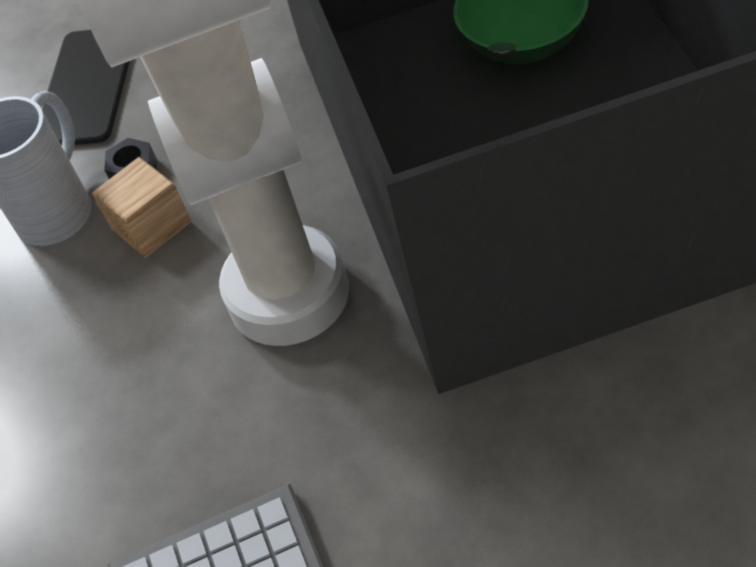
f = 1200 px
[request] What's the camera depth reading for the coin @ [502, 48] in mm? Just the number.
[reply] 964
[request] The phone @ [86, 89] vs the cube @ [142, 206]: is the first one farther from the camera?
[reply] Yes.
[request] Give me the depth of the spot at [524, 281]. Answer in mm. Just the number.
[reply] 765
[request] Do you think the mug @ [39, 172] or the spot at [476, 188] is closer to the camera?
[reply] spot at [476, 188]
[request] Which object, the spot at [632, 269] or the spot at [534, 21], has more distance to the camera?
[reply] spot at [534, 21]
